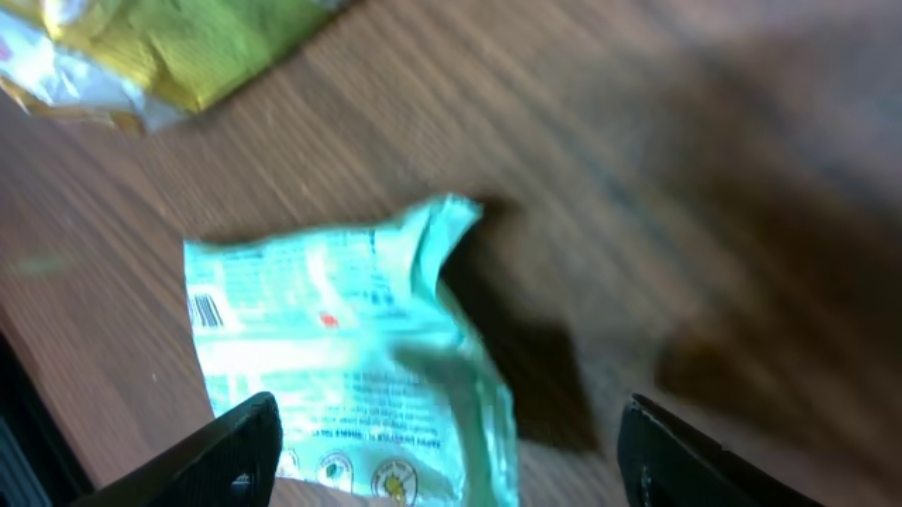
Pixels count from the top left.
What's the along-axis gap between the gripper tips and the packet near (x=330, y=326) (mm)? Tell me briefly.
About 27 mm.

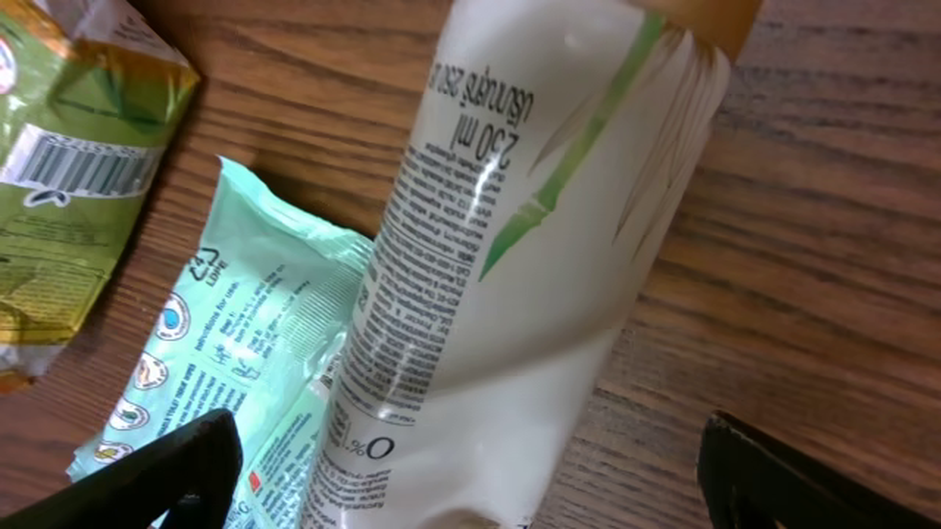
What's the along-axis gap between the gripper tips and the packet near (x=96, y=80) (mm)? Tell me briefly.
About 47 mm.

